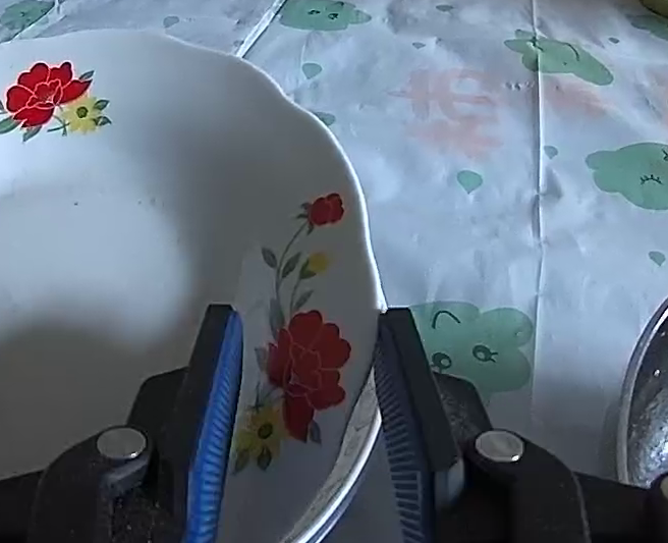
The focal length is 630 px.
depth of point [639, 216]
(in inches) 9.5 inches
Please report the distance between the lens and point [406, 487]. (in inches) 3.4 inches
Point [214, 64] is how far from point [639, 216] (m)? 0.183 metres
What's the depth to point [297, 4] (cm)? 38.6 centimetres
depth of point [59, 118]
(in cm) 17.7 centimetres
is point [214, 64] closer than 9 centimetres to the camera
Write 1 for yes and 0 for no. 0
